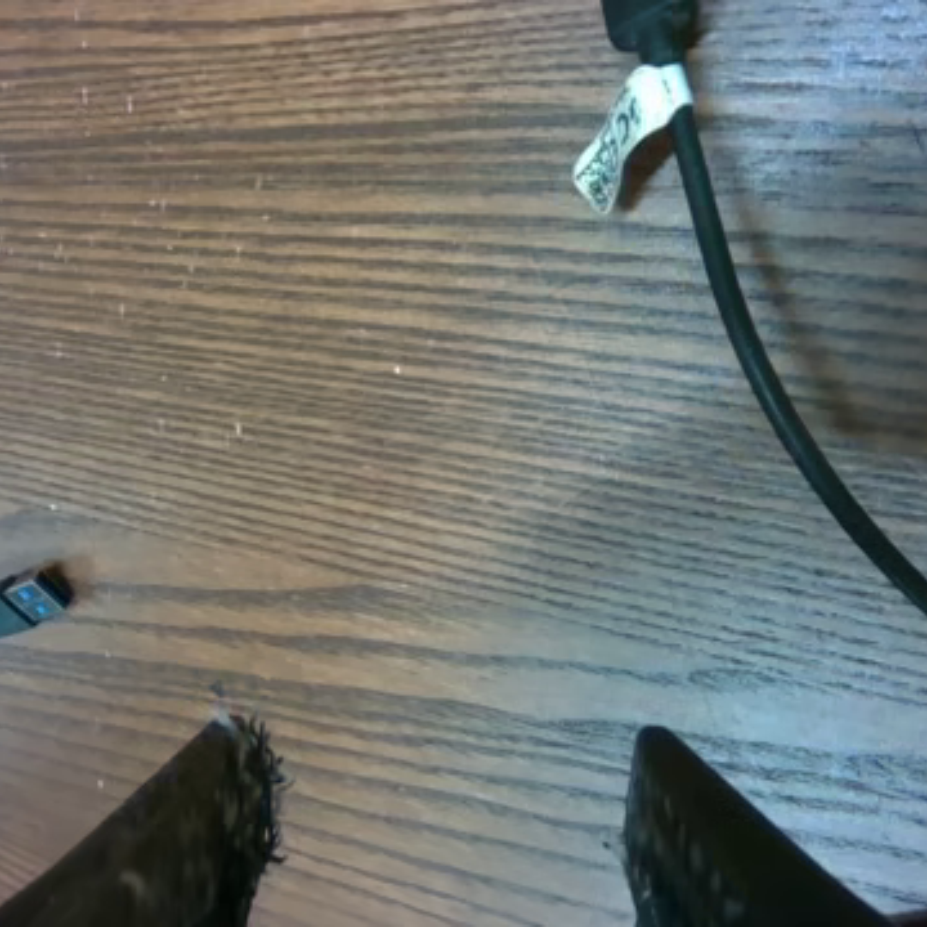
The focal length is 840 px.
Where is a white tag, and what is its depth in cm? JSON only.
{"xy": [652, 99], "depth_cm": 11.5}
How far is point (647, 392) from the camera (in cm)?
14.0
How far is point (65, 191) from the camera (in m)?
0.185
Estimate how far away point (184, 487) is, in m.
0.192
